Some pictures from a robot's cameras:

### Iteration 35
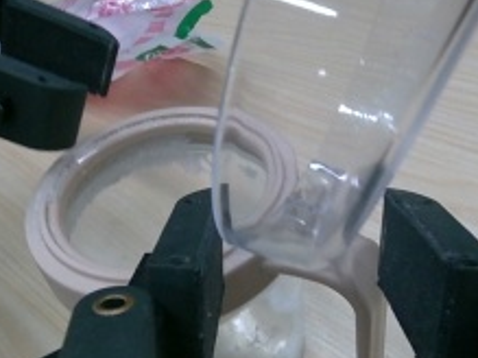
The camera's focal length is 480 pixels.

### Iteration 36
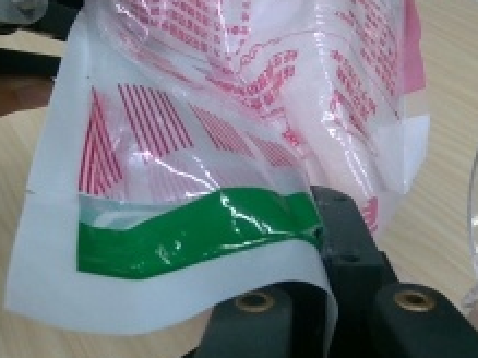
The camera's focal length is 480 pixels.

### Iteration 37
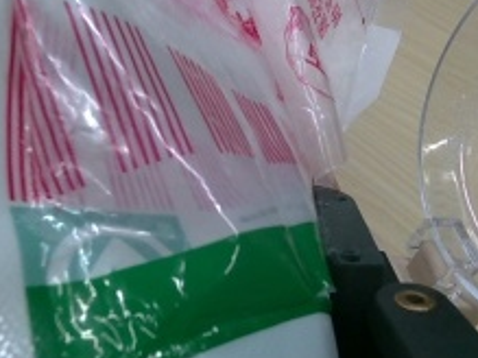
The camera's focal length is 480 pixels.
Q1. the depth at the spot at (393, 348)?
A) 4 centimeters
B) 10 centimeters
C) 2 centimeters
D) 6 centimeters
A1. D) 6 centimeters

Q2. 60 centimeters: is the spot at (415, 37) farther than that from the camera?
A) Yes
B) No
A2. B) No

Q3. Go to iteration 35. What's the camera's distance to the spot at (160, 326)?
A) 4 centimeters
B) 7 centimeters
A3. B) 7 centimeters

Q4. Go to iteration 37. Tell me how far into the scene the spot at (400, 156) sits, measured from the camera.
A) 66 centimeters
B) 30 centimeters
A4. B) 30 centimeters

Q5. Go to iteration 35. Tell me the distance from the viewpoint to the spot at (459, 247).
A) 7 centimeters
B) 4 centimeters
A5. A) 7 centimeters

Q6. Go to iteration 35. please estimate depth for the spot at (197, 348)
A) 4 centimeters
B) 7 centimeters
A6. B) 7 centimeters

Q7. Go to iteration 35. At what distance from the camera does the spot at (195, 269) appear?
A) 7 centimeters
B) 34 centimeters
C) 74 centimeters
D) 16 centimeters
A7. A) 7 centimeters

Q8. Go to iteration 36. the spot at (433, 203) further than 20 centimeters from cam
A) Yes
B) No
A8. A) Yes

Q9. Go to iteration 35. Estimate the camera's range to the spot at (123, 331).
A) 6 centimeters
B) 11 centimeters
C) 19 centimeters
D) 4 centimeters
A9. A) 6 centimeters

